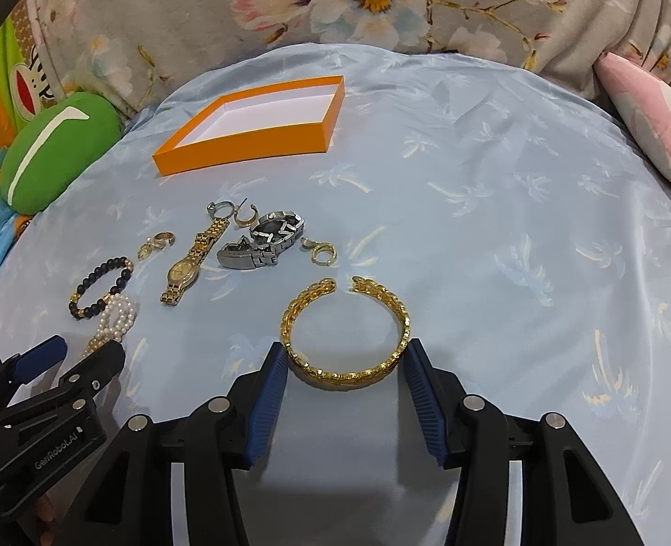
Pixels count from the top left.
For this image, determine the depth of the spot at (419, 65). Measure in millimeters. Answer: 376 mm
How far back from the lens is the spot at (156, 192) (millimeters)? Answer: 264 mm
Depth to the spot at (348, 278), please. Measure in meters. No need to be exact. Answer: 0.16 m
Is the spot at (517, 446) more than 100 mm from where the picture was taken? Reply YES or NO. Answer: NO
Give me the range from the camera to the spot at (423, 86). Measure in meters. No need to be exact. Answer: 0.35 m
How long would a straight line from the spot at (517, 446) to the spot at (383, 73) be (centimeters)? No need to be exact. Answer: 48 cm
